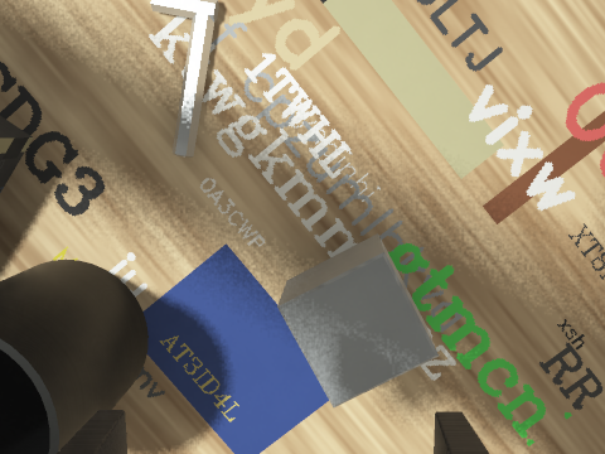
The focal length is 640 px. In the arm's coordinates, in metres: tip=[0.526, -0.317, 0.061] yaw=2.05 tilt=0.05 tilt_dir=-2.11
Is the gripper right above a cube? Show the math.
Cube: at (356, 322)
Spot straight below the gripper: (307, 310)
Error right in the image ≈ 0.019 m
Error up in the image ≈ -0.005 m
Image right, in the arm's axes = (cos(yaw), sin(yaw)) = (cos(2.05), sin(2.05)) = (-0.461, 0.887)
Image up, in the arm's axes = (-sin(yaw), cos(yaw)) = (-0.887, -0.461)
Move = error right × image right + error up × image up = 0.019 × (-0.461, 0.887) + (-0.005) × (-0.887, -0.461) = (-0.004, 0.019) m
Target = tip + move = (0.526, -0.317) + (-0.004, 0.019) = (0.522, -0.298) m
Distance to move = √((-0.004)² + 0.019²) = 0.019 m
Lined up (within 0.02 m)? 0.019 < 0.02, so yes
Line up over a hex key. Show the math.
Hex key: at (193, 66)
Spot straight below the gripper: (307, 310)
Error right in the image ≈ -0.050 m
Error up in the image ≈ 0.096 m
Image right, in the arm's axes = (cos(yaw), sin(yaw)) = (cos(2.05), sin(2.05)) = (-0.461, 0.887)
Image up, in the arm's axes = (-sin(yaw), cos(yaw)) = (-0.887, -0.461)
Move = error right × image right + error up × image up = -0.050 × (-0.461, 0.887) + 0.096 × (-0.887, -0.461) = (-0.062, -0.089) m
Target = tip + move = (0.526, -0.317) + (-0.062, -0.089) = (0.464, -0.406) m
Distance to move = √((-0.062)² + (-0.089)²) = 0.108 m
Lined up already (within 0.02 m)? 0.108 ≥ 0.02, so no
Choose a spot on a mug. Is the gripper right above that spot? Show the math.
Mug: at (49, 337)
Spot straight below the gripper: (307, 310)
Error right in the image ≈ -0.087 m
Error up in the image ≈ -0.002 m
Image right, in the arm's axes = (cos(yaw), sin(yaw)) = (cos(2.05), sin(2.05)) = (-0.461, 0.887)
Image up, in the arm's axes = (-sin(yaw), cos(yaw)) = (-0.887, -0.461)
Move = error right × image right + error up × image up = -0.087 × (-0.461, 0.887) + (-0.002) × (-0.887, -0.461) = (0.042, -0.076) m
Target = tip + move = (0.526, -0.317) + (0.042, -0.076) = (0.568, -0.393) m
Distance to move = √(0.042² + (-0.076)²) = 0.087 m
Lined up (within 0.02 m)? 0.087 ≥ 0.02, so no
